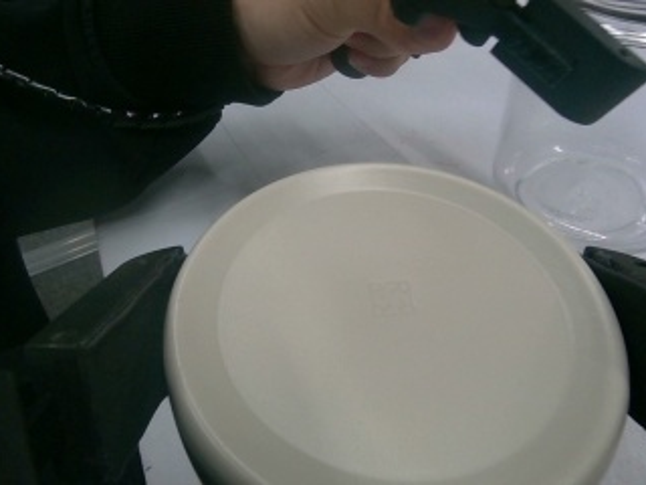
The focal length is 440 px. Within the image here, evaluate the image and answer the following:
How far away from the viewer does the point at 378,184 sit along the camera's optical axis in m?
0.098

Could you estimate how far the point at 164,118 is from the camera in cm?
23.7

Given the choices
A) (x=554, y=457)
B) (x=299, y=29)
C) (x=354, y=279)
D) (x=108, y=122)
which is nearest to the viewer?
(x=554, y=457)

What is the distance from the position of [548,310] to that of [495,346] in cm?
1.3

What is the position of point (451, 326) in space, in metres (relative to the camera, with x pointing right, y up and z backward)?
(0.022, -0.015, -0.075)

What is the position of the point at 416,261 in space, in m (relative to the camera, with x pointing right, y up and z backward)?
(0.018, -0.004, -0.084)

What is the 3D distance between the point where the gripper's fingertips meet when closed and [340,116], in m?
0.256

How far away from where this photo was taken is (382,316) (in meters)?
0.077

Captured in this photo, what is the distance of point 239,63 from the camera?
21.3 cm

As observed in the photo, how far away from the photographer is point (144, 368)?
0.249 feet

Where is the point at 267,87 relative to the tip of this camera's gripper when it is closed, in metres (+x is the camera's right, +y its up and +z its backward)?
(-0.042, 0.087, -0.118)

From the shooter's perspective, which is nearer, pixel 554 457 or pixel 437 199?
pixel 554 457

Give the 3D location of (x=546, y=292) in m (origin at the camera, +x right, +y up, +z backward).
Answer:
(0.041, -0.009, -0.079)

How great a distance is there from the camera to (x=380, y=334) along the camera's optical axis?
74 millimetres

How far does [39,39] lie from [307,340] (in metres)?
0.225

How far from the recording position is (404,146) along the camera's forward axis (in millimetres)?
311

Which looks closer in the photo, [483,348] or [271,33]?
[483,348]

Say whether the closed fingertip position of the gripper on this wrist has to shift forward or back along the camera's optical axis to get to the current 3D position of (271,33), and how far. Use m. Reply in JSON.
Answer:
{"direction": "forward", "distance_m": 0.084}

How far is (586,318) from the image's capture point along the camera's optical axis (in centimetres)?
7.5

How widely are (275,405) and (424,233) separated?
0.045 meters

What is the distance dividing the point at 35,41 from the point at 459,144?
0.830 ft

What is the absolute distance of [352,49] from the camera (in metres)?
0.203

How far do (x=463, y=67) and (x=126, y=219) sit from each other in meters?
0.301

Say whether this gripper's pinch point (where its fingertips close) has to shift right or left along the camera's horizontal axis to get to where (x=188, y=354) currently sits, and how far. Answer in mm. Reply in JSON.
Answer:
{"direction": "left", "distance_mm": 35}

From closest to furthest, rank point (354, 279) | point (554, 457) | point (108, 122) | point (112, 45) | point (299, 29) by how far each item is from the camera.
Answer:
point (554, 457), point (354, 279), point (299, 29), point (112, 45), point (108, 122)

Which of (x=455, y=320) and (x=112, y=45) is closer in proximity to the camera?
(x=455, y=320)
